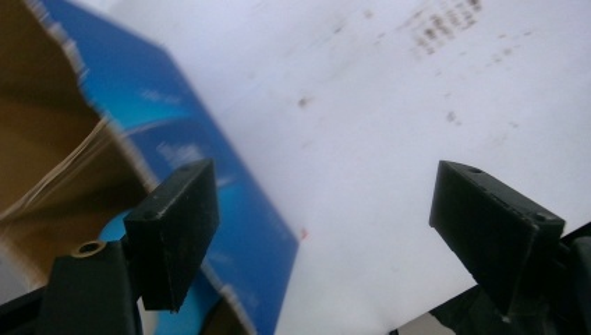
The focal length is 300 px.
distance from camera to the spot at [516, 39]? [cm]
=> About 27.6 cm.
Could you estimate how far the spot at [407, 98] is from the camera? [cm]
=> About 29.3 cm.
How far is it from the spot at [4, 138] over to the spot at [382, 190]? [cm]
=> About 30.9 cm.
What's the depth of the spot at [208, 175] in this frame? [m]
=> About 0.097 m.
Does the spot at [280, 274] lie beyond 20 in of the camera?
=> No.
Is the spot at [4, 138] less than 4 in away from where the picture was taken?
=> No.
